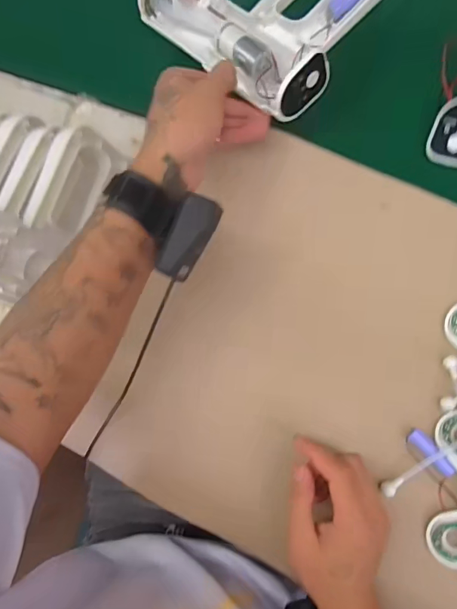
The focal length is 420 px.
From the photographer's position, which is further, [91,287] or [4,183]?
[4,183]

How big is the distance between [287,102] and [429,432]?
33.0cm

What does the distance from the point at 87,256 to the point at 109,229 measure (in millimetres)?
28

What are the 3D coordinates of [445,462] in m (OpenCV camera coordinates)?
(0.198, 0.149, 0.365)

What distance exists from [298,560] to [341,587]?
0.038m

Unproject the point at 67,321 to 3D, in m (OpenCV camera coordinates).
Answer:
(-0.121, 0.019, 0.320)

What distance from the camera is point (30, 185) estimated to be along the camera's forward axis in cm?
42.4

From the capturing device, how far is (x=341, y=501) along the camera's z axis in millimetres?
312

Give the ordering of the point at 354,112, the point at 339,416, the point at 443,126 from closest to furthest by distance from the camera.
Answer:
the point at 339,416 < the point at 443,126 < the point at 354,112

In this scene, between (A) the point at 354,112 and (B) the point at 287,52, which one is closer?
(B) the point at 287,52

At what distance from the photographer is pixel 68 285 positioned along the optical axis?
0.330 metres

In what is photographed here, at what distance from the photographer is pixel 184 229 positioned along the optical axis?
35.9 cm

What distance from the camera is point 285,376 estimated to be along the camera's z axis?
1.362 ft

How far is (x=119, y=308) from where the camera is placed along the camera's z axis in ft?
1.141

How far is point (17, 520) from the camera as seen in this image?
257mm

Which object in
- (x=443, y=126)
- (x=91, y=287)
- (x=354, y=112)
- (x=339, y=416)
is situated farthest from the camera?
(x=354, y=112)

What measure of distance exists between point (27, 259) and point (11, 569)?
267 mm

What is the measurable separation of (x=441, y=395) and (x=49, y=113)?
1.722ft

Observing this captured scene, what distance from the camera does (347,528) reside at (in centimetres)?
30.5

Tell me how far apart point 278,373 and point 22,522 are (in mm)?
252

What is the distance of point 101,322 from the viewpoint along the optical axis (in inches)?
13.24

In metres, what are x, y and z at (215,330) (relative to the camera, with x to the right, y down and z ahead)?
(-0.012, 0.033, 0.417)

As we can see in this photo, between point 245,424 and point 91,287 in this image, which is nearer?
point 91,287
